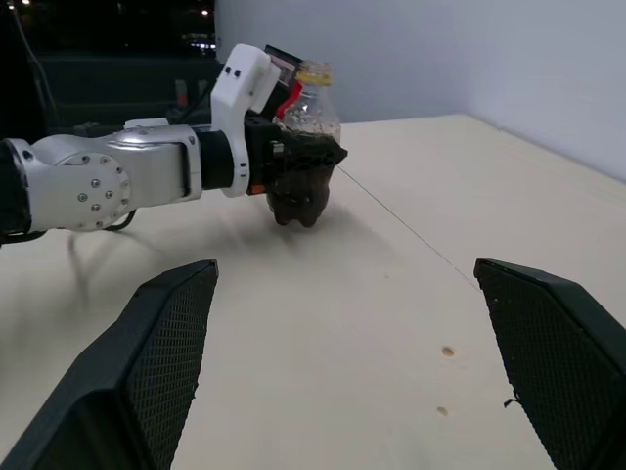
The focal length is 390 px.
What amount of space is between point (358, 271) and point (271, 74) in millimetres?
183

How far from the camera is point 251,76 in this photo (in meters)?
0.295

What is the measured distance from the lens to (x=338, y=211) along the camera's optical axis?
440 millimetres

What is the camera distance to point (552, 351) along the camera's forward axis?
72mm

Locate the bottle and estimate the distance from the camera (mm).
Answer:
(304,133), 335 mm

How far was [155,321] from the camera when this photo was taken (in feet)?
0.223

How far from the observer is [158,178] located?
0.936 ft

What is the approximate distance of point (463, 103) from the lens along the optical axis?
0.765m

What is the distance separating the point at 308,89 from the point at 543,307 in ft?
1.000

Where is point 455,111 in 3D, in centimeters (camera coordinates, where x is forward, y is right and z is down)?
(78.3, 29.8, -25.4)

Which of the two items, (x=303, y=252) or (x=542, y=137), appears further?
(x=542, y=137)

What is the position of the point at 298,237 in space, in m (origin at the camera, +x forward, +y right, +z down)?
(0.389, -0.011, 0.002)

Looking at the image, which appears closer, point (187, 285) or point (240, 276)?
point (187, 285)

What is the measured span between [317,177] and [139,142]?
0.155 meters

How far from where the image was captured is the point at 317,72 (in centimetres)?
34.0

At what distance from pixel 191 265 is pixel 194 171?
0.220m

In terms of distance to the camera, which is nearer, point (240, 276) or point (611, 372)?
point (611, 372)

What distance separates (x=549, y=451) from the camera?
0.238 feet
